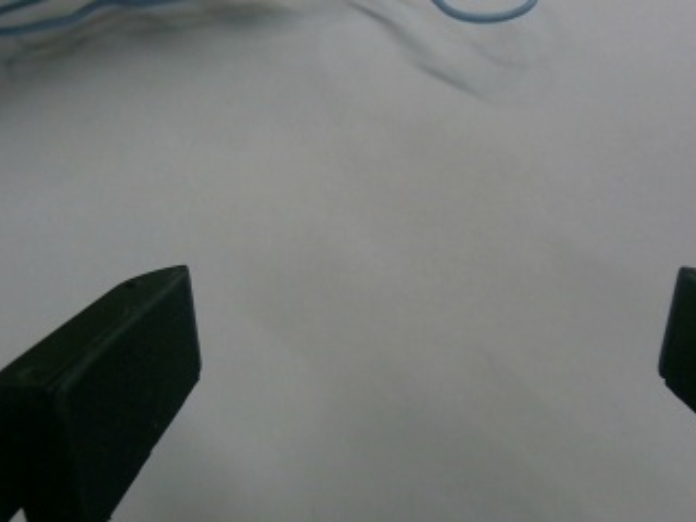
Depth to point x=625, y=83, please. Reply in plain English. Measured from the camera, point x=625, y=83 is 0.235m away.
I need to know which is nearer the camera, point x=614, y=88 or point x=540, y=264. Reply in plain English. For point x=614, y=88 versus point x=540, y=264, closer to the camera is point x=540, y=264.
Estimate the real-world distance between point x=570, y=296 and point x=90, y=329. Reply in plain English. In the real scene, point x=570, y=296 and point x=90, y=329 are separated by 0.171m, point to point.
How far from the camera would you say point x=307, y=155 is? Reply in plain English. The distance between the camera and point x=307, y=155 comes out to 0.231m.
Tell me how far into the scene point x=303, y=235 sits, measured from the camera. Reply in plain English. Relative to the camera, point x=303, y=235 sits at a depth of 0.210m.
